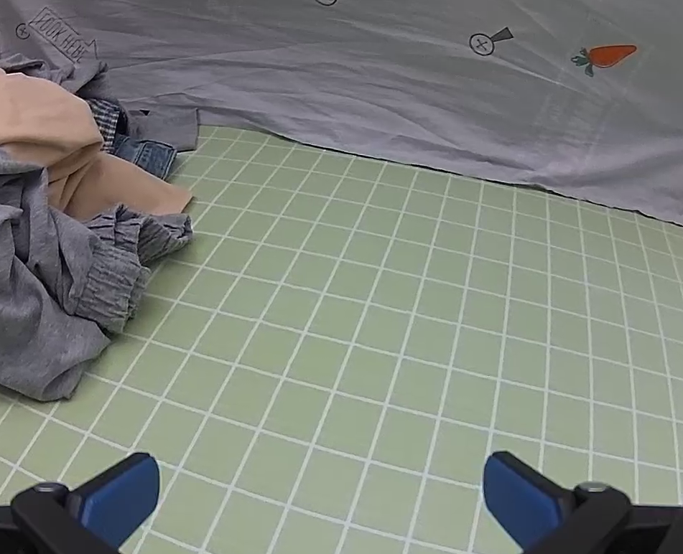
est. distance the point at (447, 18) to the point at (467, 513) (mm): 486
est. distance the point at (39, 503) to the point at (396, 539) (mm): 258
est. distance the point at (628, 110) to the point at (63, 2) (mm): 752
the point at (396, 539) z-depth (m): 0.29
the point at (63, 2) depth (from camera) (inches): 24
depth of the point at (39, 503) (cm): 7
